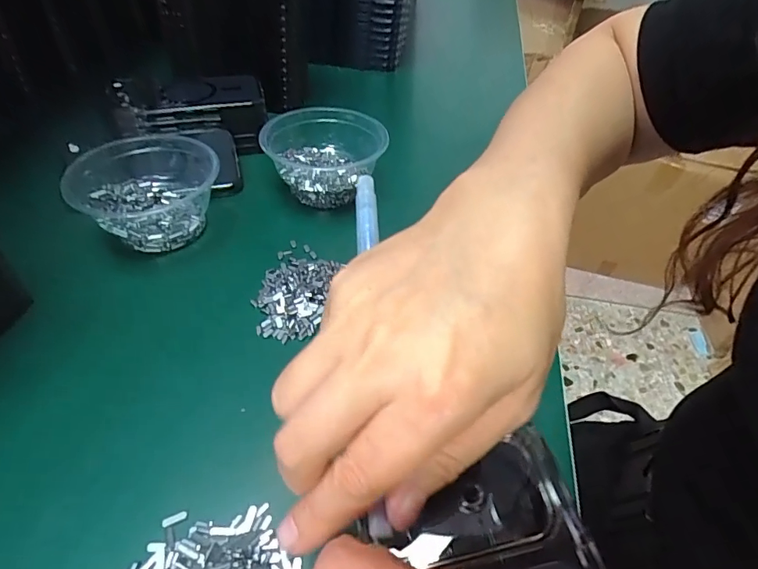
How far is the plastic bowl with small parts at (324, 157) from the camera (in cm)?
44.2
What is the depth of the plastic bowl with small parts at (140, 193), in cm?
38.7
